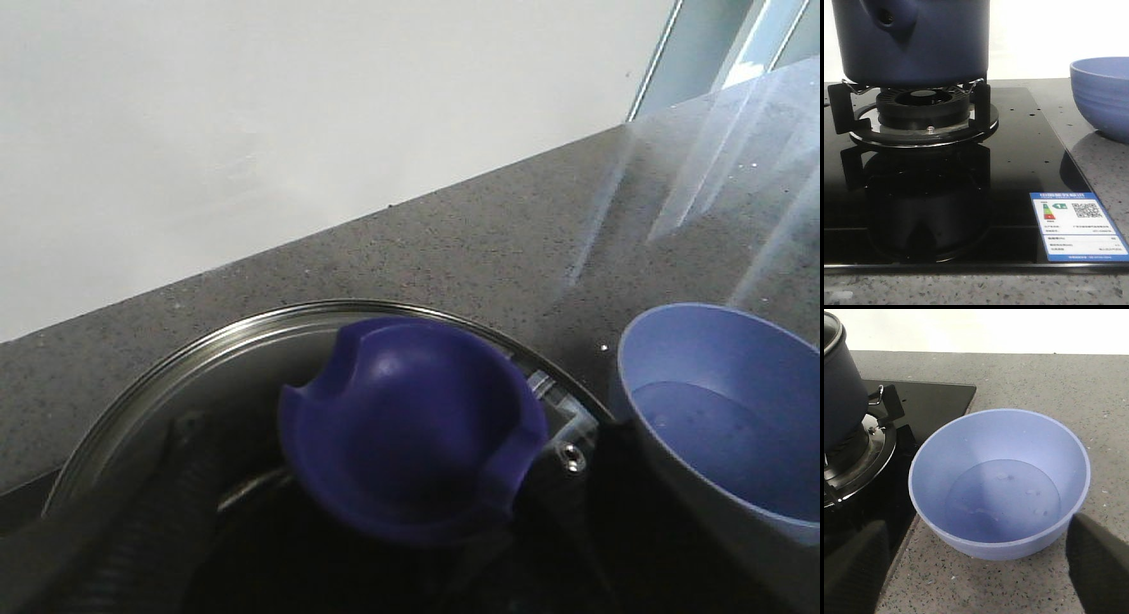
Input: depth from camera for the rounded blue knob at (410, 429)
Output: That's 145 mm.
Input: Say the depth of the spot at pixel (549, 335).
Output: Somewhere near 454 mm.
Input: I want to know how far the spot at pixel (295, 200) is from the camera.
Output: The spot at pixel (295, 200) sits about 460 mm away.
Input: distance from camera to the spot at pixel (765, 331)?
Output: It's 393 mm away.
